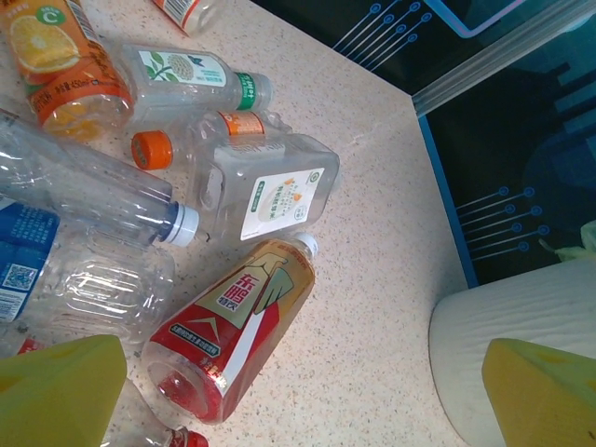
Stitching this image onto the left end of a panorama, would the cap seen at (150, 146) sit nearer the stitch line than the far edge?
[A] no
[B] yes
[A]

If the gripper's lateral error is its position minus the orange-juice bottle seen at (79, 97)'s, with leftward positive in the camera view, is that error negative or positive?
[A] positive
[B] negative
[B]

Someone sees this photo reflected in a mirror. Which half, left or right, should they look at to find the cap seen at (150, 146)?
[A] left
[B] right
[B]

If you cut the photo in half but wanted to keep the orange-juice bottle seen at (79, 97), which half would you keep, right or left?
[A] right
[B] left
[B]

